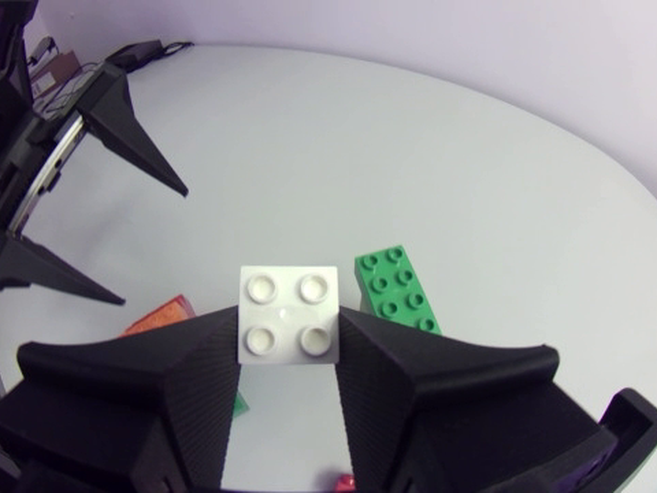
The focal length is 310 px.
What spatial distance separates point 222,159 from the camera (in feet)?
1.344

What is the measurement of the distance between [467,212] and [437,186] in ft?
0.163

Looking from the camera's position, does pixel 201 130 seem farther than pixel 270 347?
Yes

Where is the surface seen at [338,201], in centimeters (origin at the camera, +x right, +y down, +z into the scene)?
(1.2, -5.0, 35.0)

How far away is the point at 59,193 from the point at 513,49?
877 millimetres

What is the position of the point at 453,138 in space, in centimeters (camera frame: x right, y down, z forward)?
(18.6, -15.2, 41.0)

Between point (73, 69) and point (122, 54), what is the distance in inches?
50.87

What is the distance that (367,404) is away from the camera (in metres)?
0.068

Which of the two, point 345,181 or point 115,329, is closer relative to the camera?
point 115,329

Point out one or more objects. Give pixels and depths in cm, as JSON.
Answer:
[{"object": "white brick", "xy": [288, 296], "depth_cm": 9.7}]

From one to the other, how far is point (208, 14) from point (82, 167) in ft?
1.932

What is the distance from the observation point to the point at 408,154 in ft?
1.293

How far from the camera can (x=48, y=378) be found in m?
0.032

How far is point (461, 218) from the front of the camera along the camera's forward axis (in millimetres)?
329

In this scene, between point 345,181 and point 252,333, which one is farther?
point 345,181

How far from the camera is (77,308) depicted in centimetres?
28.0

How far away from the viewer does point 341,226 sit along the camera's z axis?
0.331 m

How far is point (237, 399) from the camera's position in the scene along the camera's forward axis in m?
0.215
